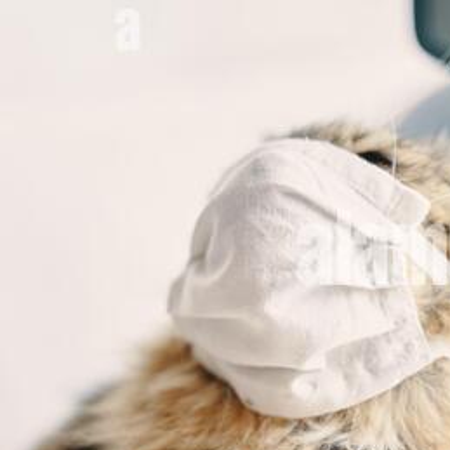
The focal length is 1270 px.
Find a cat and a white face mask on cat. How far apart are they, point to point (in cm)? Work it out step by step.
Cat: pixel (395, 428), depth ~ 40.7 cm
White face mask on cat: pixel (304, 285), depth ~ 38.2 cm
Gap in the image plane ~ 5.3 cm
Depth gap = 40.7 - 38.2 = 2.5 cm
Straight-line distance = sqrt(gap in the image plane**2 + depth gap**2) = sqrt(5.3**2 + 2.5**2) = 5.9 cm
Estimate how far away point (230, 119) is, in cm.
52.4
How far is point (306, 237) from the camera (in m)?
0.380
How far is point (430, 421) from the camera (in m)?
0.410
